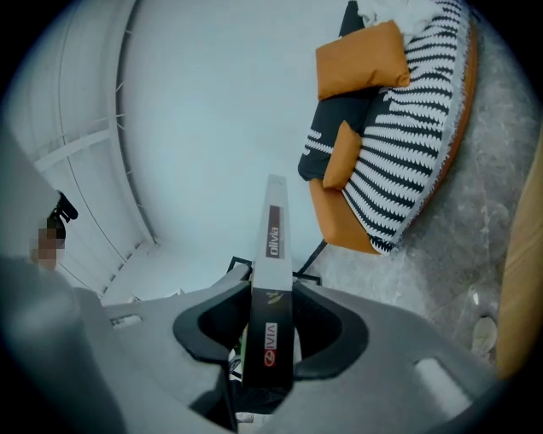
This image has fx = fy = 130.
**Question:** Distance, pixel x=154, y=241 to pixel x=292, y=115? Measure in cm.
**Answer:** roughly 286.8 centimetres

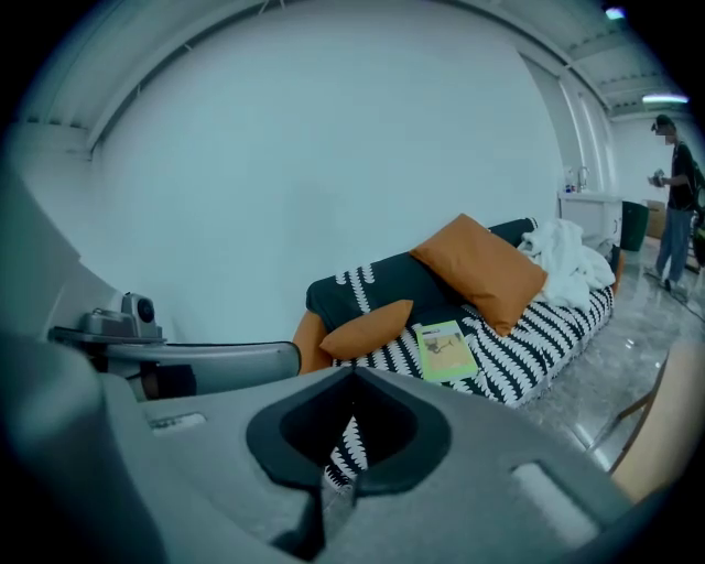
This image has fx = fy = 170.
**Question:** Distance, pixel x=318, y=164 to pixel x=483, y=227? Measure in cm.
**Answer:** roughly 83.5 centimetres

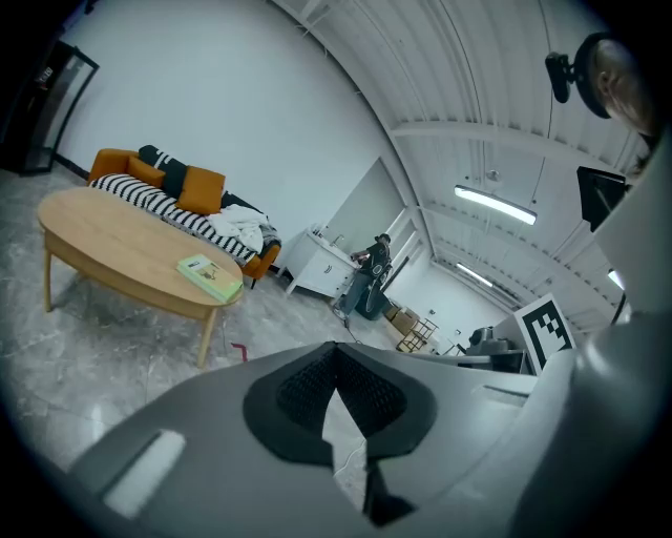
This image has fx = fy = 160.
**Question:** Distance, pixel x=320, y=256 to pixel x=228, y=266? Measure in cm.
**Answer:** roughly 126.2 centimetres

